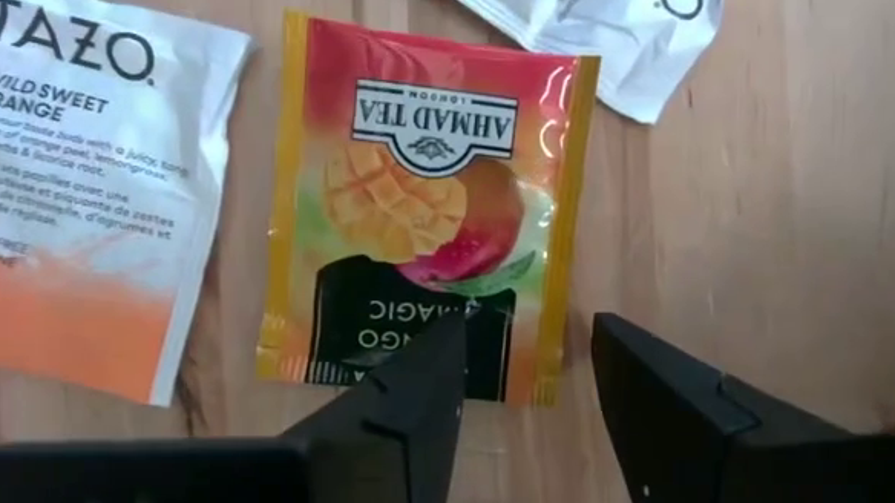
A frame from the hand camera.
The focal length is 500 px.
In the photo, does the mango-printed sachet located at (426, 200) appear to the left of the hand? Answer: yes
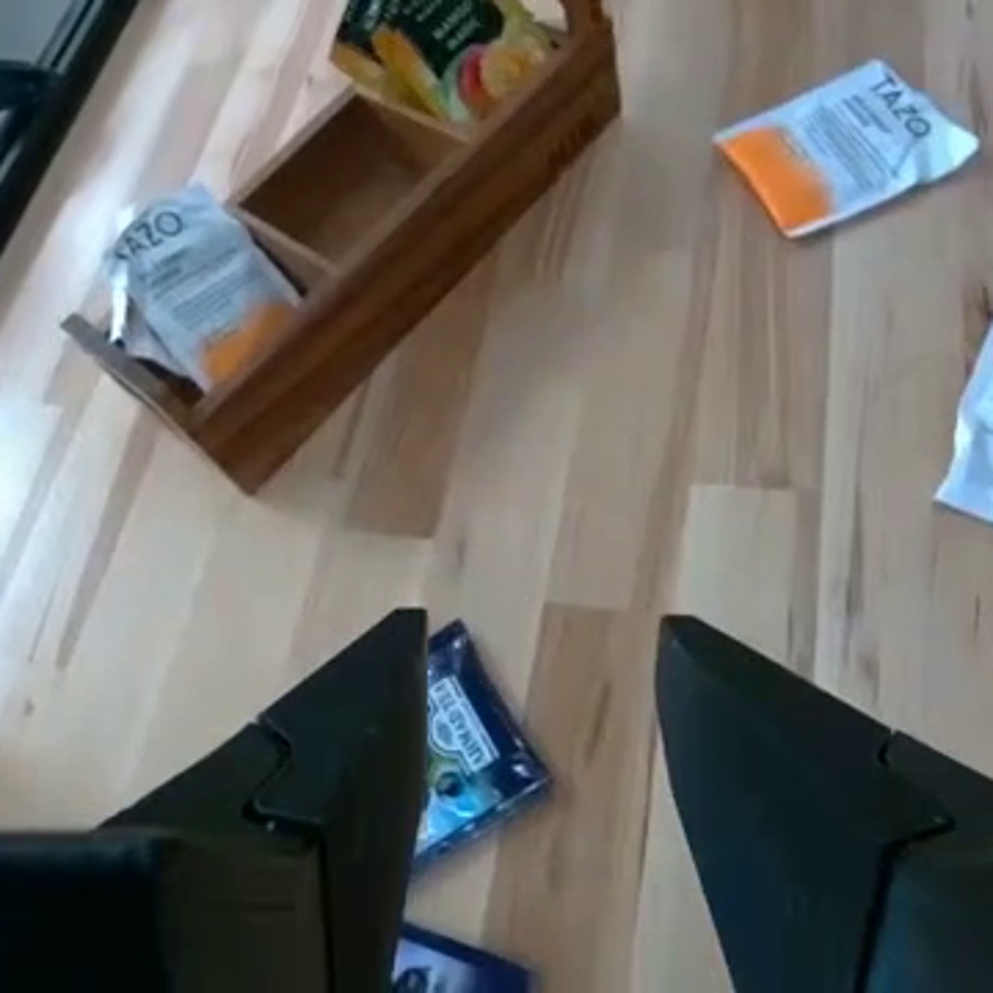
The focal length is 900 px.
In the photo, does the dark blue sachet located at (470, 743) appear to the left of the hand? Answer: yes
